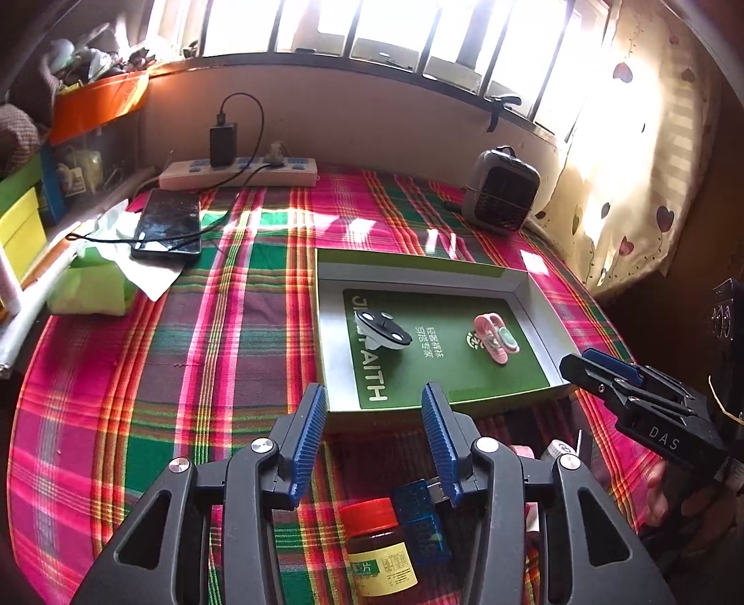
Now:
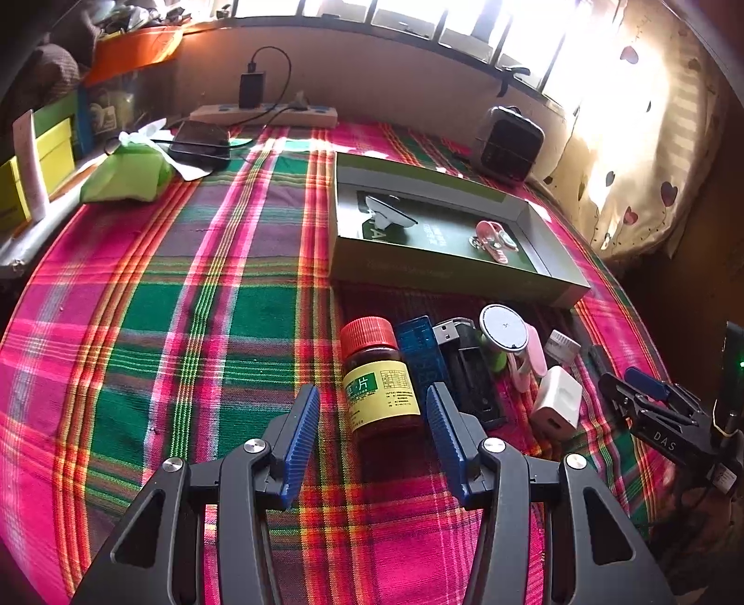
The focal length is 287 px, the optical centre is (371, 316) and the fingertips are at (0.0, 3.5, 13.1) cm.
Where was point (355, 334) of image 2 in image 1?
[356, 517]
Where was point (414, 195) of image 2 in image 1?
[405, 284]
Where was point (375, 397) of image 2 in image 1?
[378, 579]
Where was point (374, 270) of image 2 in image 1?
[368, 426]
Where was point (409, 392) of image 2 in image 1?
[407, 569]
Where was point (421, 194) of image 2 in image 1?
[413, 281]
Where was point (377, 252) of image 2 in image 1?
[370, 417]
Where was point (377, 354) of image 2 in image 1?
[378, 540]
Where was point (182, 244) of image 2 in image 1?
[162, 385]
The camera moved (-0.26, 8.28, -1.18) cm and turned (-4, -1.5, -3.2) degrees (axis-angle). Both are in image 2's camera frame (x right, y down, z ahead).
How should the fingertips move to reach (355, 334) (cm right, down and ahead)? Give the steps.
Same point in image 1: (356, 517)
Lens distortion: too large to triangulate
Estimated depth ≈ 13.4 cm
Right of the camera = (x - centre x) × depth / focal length = (355 - 371) × 13.4 / 287 = -0.7 cm
Down from the camera = (y - centre y) × depth / focal length = (334 - 316) × 13.4 / 287 = 0.8 cm
From the fingertips = (right, down, depth) - fingertips = (-0.7, 0.8, 13.4) - (0.0, 3.5, 13.1) = (-0.7, -2.7, 0.3) cm
Would closing now pinch that exact spot? no
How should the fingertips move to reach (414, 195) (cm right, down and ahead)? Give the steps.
Same point in image 1: (405, 284)
Lens distortion: too large to triangulate
Estimated depth ≈ 28.6 cm
Right of the camera ≈ 4.6 cm
Down from the camera ≈ -13.0 cm
From the fingertips = (right, down, depth) - fingertips = (4.6, -13.0, 28.6) - (0.0, 3.5, 13.1) = (4.6, -16.5, 15.5) cm
Would closing now pinch that exact spot? no
